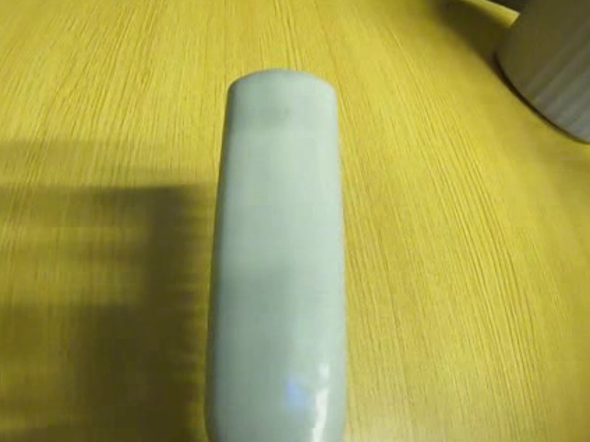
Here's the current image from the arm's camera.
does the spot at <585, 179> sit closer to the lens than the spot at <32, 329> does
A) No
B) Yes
A
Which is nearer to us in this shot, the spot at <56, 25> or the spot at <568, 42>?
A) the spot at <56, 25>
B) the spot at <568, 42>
A
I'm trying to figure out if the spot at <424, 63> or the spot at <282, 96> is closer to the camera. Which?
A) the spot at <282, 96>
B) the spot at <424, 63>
A
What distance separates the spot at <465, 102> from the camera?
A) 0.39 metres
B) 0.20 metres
A
